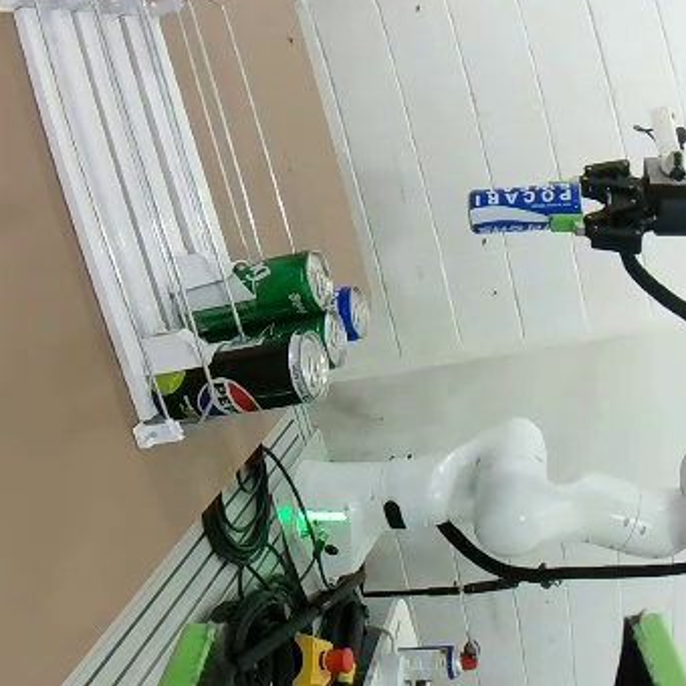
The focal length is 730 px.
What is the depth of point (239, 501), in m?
1.00
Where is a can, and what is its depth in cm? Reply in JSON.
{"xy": [281, 372], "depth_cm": 52.6}
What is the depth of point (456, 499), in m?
1.05
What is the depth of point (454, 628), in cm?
246.9
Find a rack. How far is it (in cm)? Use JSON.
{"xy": [105, 43], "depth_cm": 56.7}
